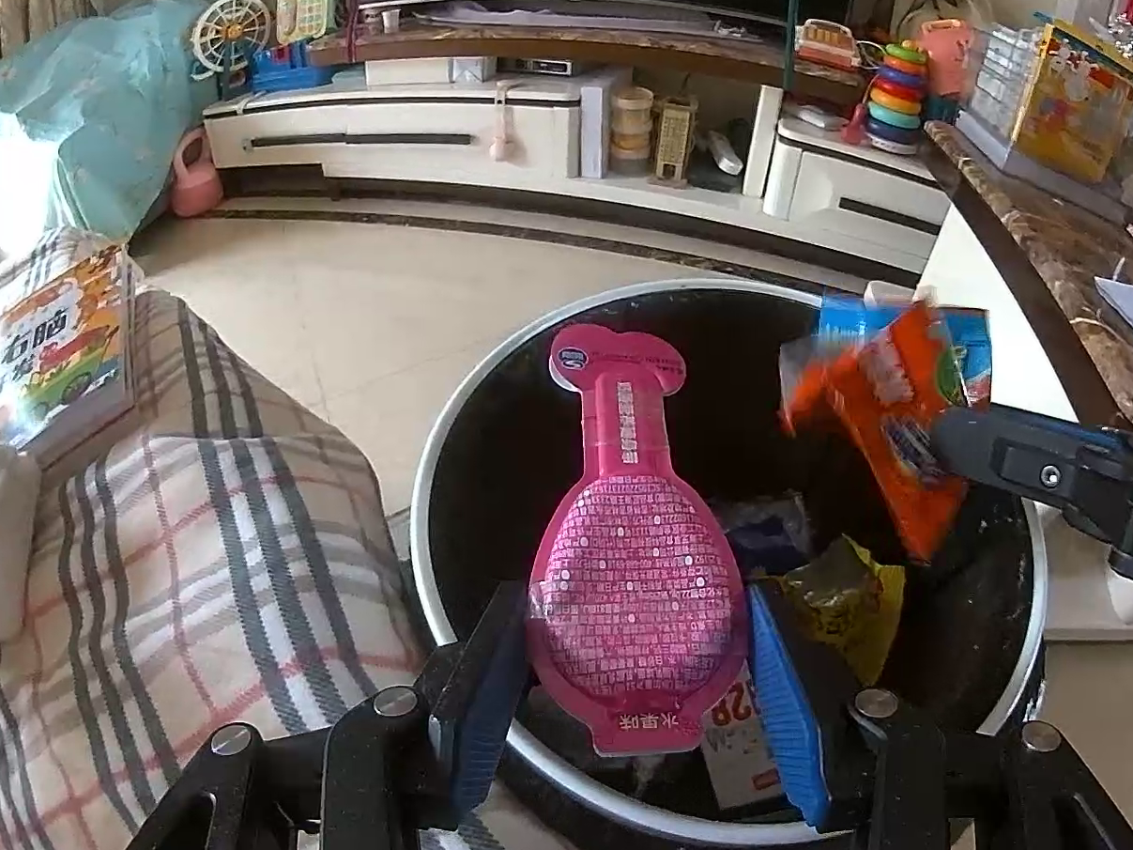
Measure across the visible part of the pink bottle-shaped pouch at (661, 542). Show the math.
Actual size ≈ 3.8 cm
Edge pixels: (543, 537), (727, 545)
Apparent size = √((727 − 543)² + (545 − 537)²) = 184 px
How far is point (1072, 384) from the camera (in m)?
0.395
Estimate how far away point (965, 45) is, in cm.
78.6
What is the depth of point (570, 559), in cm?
11.2
